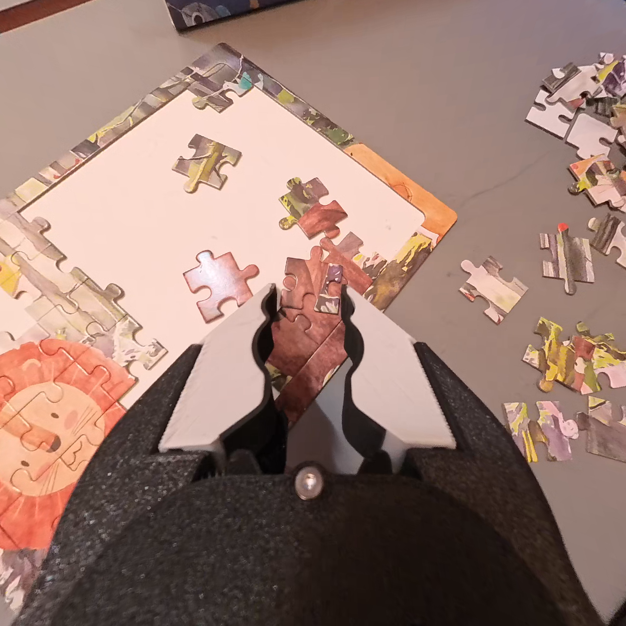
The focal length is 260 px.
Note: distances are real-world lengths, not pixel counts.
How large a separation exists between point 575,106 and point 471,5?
12.5 centimetres

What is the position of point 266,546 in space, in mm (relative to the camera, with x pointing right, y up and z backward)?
(-8, -39, -43)

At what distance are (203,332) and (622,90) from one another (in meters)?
0.365

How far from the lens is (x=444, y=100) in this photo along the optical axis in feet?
0.647

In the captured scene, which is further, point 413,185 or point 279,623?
point 413,185

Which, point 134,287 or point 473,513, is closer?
point 473,513

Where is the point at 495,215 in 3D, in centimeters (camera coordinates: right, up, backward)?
(12.3, 6.6, -17.8)

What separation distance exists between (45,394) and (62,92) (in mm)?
198

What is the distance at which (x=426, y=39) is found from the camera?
21.1 cm

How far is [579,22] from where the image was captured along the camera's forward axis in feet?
0.743

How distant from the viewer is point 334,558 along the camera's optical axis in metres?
0.042

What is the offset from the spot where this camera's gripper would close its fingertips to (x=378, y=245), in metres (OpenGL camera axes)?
(0.042, 0.028, -0.014)

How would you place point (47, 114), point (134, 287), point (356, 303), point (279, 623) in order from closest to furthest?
point (279, 623)
point (356, 303)
point (134, 287)
point (47, 114)

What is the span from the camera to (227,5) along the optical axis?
19.4 centimetres

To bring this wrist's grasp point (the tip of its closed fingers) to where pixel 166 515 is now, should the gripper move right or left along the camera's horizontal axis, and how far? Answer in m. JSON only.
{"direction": "left", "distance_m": 0.026}

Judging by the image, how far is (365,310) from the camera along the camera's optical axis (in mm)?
112

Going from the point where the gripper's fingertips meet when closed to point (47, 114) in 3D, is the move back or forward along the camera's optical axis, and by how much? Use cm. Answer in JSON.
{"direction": "forward", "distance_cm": 2.0}

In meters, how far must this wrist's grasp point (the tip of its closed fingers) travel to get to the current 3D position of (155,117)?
0.161

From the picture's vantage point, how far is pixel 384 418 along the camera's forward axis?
0.223 feet

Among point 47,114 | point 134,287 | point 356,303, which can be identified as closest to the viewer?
point 356,303

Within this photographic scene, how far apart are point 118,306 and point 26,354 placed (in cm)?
5.0

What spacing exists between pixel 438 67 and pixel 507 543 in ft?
0.944

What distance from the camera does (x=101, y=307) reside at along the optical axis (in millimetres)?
147

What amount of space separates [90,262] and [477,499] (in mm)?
201

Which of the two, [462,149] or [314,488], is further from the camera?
[462,149]

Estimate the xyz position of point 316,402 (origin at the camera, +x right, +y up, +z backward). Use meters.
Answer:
(0.002, -0.049, -0.144)

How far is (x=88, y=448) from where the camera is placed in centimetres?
13.1
